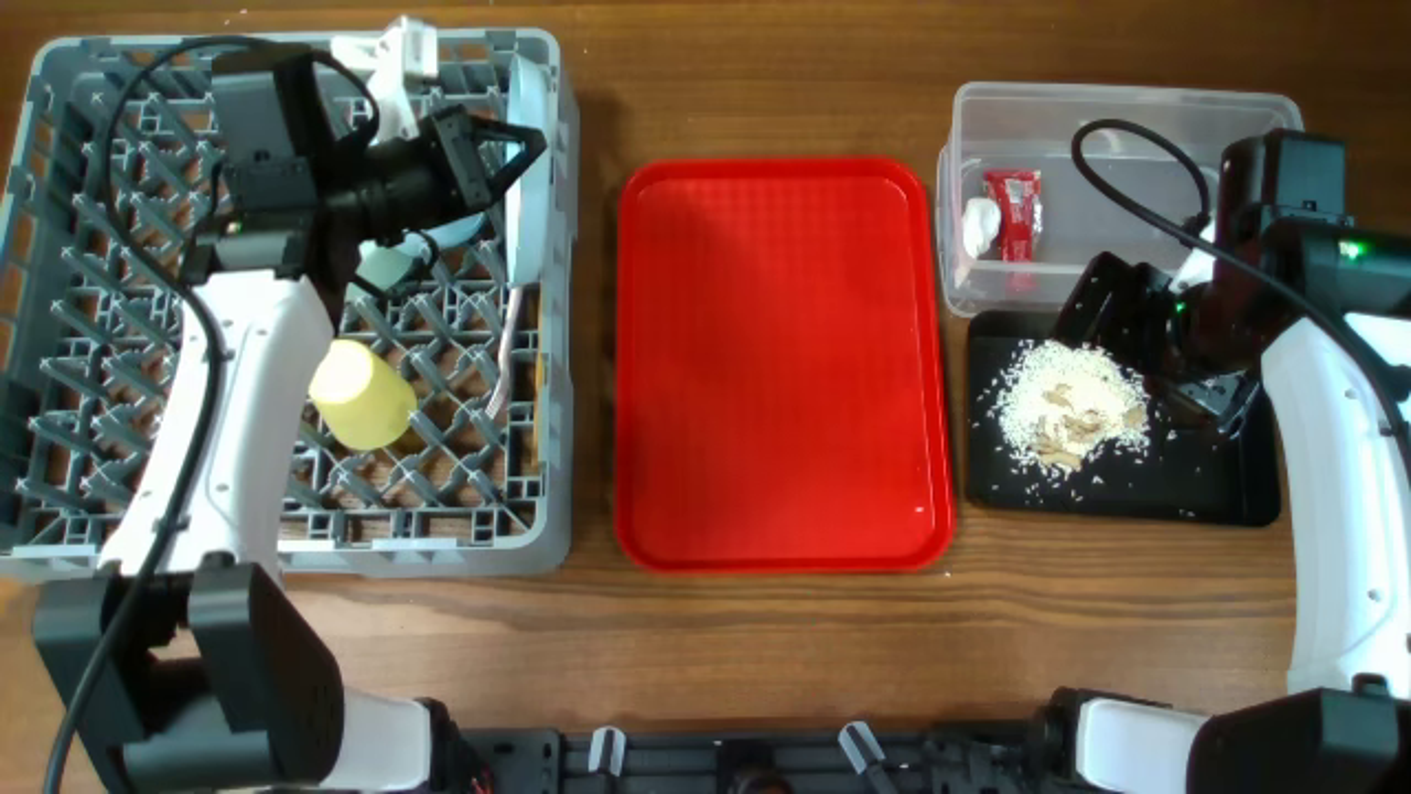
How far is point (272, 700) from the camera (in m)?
0.423
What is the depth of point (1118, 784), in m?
0.620
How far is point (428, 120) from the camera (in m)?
0.638
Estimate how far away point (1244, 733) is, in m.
0.443
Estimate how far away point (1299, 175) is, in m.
0.549
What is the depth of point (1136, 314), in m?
0.661
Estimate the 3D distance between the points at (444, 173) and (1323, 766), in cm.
56.5
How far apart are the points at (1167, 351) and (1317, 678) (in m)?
0.261
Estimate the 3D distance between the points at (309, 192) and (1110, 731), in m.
0.592
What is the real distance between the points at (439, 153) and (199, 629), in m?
0.348
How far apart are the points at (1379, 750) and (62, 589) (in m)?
0.525
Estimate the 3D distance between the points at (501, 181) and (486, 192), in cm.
1.9
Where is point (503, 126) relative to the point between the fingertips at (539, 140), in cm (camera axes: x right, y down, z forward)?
-2.0, -0.2, -2.7
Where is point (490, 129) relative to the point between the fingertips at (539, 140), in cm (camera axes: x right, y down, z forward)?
-2.7, 0.2, -3.9
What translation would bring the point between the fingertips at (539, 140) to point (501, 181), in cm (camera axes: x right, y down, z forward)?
-2.0, 3.9, -3.7
